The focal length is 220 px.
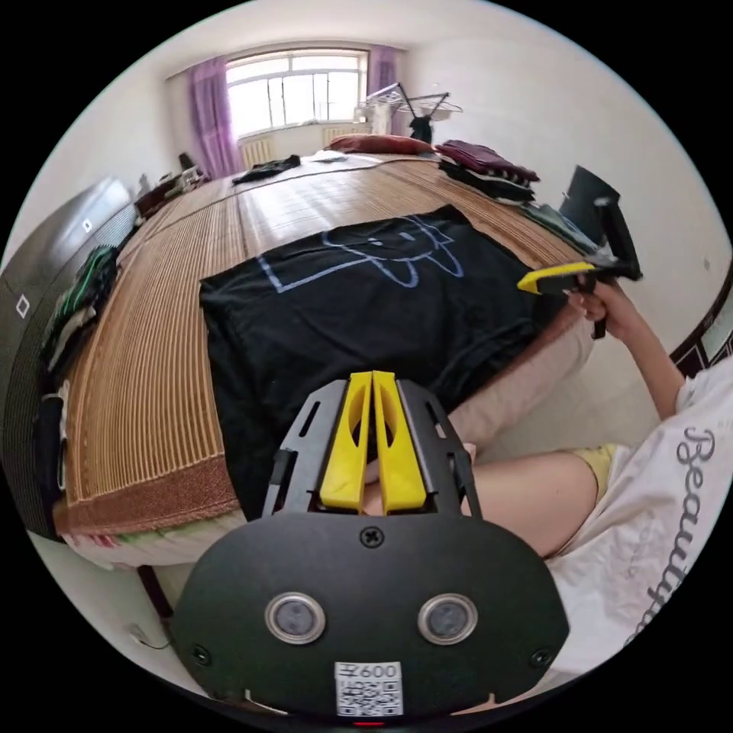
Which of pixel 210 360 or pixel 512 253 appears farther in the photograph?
pixel 512 253

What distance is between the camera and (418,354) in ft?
1.083

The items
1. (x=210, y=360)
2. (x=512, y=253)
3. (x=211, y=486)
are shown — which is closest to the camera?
(x=211, y=486)

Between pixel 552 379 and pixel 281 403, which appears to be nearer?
pixel 281 403

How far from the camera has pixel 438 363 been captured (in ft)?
1.071

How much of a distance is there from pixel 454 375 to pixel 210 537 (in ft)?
1.507

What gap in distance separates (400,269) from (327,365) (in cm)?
28.7

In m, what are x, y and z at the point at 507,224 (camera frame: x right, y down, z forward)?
(0.532, -0.578, 0.627)

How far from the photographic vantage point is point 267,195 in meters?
0.757

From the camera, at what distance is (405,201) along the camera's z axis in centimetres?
70.0

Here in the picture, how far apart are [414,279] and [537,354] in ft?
1.044

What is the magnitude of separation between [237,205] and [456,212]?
3.173 ft

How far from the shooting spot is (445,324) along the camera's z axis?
37.1 centimetres

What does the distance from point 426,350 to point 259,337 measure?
0.910ft

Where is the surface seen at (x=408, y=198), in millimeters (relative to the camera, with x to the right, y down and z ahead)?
(155, -720, 721)

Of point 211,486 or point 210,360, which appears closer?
point 211,486

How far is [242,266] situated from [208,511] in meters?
0.533

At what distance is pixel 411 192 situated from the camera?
2.543ft

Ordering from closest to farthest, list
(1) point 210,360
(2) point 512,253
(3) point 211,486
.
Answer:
(3) point 211,486 < (1) point 210,360 < (2) point 512,253

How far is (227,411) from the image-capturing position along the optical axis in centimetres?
28.3

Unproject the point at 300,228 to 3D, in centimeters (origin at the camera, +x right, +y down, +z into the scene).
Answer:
(-21.9, -44.3, 56.1)

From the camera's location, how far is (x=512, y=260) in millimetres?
502

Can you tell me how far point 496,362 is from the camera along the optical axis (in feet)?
1.106
